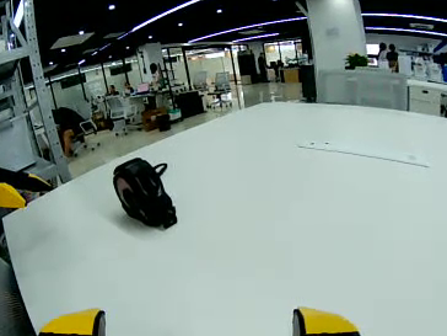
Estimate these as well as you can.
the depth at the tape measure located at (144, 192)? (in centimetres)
The camera is 32 centimetres from the tape measure located at (144, 192).
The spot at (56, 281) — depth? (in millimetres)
244 millimetres.
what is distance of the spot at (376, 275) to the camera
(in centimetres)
It's 20 centimetres away.
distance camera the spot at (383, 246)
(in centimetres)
About 23 centimetres.
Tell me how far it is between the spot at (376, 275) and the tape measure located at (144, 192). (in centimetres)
Roughly 29 centimetres.
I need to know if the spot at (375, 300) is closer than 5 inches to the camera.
no
